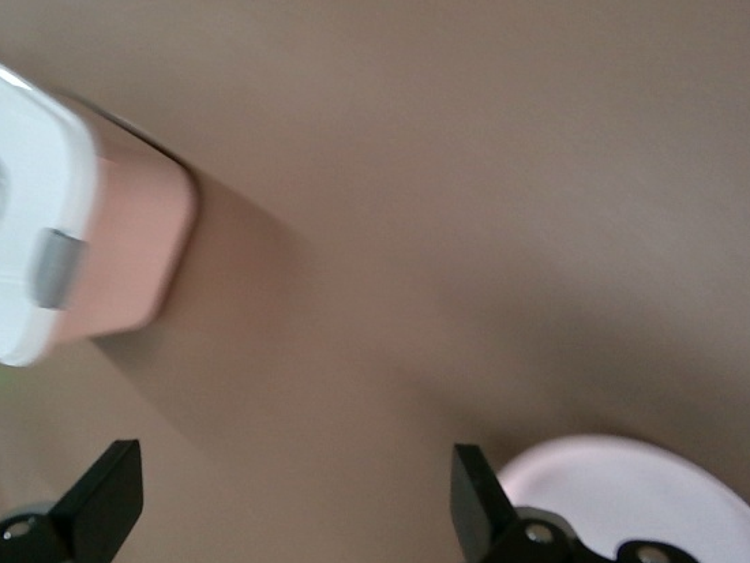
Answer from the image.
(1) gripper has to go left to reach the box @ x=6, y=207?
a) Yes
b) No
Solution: a
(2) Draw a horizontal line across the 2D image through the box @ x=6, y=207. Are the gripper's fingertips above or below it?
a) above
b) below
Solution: b
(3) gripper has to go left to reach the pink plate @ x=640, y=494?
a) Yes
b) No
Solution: b
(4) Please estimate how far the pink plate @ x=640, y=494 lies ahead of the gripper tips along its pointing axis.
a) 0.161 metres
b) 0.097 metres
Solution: a
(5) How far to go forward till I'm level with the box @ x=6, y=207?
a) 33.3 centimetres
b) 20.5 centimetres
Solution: a
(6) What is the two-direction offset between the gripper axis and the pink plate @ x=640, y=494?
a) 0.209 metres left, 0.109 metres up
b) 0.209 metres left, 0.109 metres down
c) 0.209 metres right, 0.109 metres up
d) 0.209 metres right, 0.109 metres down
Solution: d
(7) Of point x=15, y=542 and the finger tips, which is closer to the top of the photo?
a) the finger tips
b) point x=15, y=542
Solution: a
